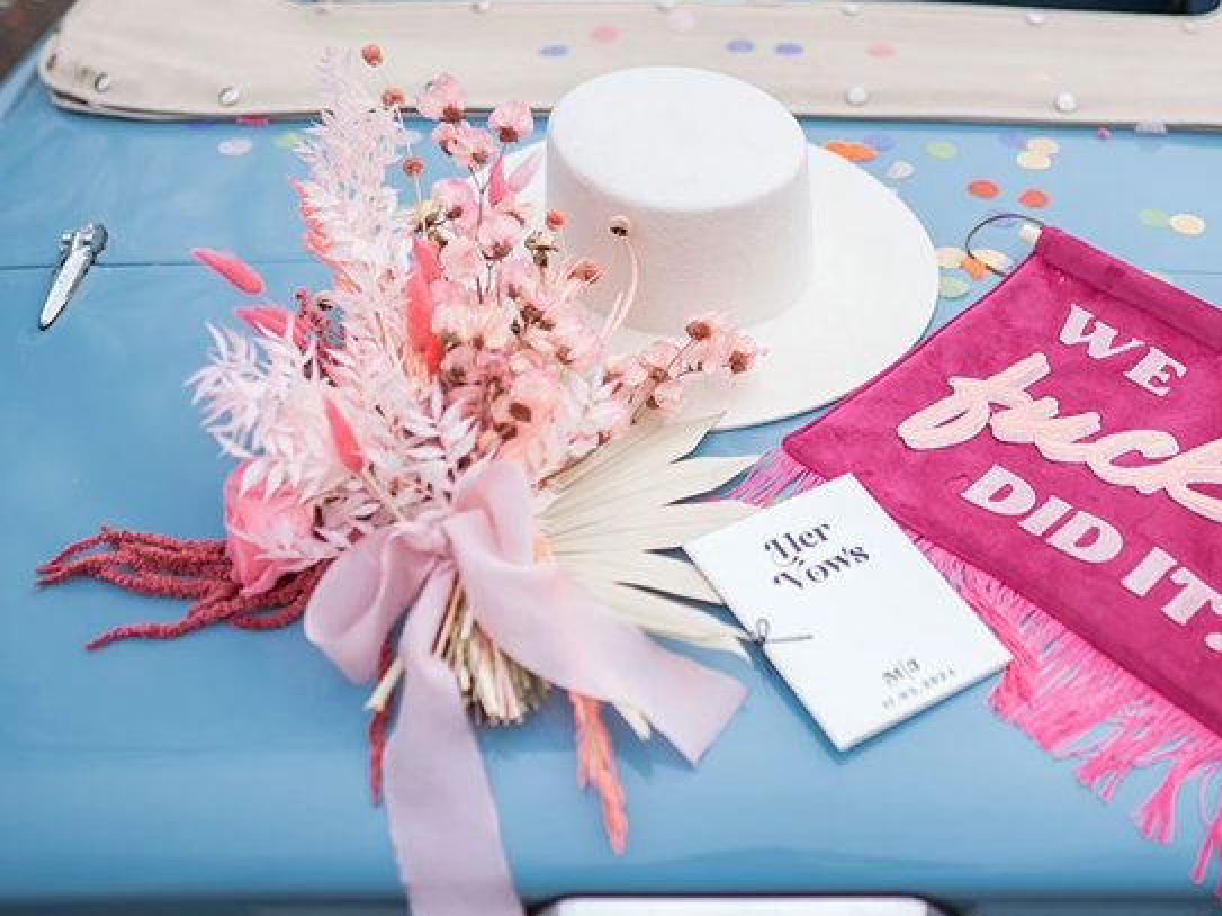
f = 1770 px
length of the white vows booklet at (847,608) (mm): 152
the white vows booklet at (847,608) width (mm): 103
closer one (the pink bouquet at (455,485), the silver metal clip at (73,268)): pink bouquet
